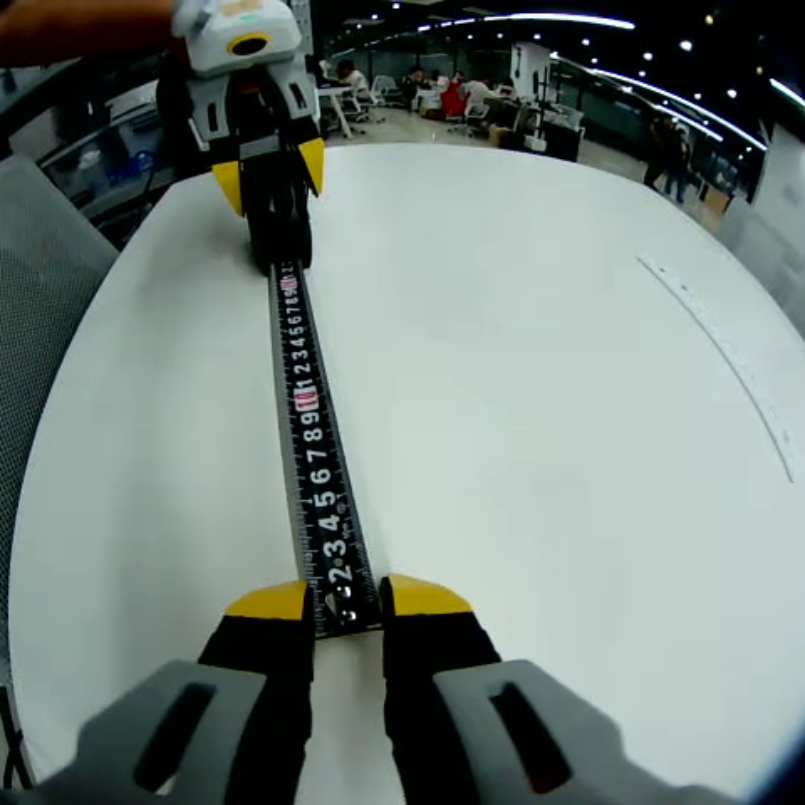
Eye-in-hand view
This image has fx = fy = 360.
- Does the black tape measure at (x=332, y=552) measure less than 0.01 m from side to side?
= No
